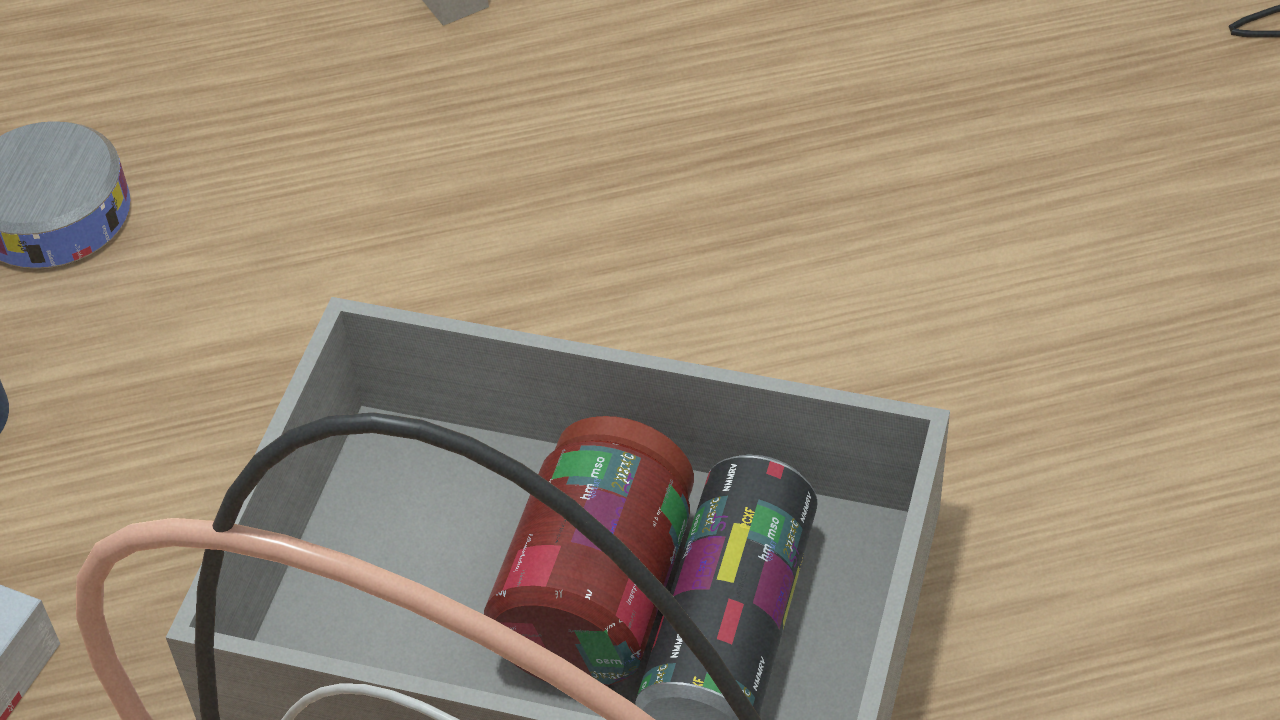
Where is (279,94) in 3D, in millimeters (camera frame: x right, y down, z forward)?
(-207, -152, 1268)

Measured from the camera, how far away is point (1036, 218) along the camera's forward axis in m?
1.180

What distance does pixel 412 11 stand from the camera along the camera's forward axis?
131.0 cm

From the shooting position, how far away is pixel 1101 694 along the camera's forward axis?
0.989m

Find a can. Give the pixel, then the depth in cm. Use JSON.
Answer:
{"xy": [58, 194], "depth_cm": 117.3}

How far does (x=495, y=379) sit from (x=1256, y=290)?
0.398 m

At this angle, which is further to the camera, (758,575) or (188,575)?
(188,575)

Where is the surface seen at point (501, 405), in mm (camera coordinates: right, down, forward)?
(-68, 22, 1079)

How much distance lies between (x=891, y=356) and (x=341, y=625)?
1.015 feet

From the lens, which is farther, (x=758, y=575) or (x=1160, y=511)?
(x=1160, y=511)

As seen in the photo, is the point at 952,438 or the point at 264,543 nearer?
the point at 264,543

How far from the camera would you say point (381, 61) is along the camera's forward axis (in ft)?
4.209

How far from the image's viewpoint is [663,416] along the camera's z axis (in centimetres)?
105.1

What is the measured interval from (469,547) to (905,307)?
26.4 centimetres

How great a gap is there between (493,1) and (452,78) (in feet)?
0.228

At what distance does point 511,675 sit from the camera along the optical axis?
1005 mm

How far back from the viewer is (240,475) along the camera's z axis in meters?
0.673

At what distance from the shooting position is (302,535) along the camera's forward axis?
1061mm
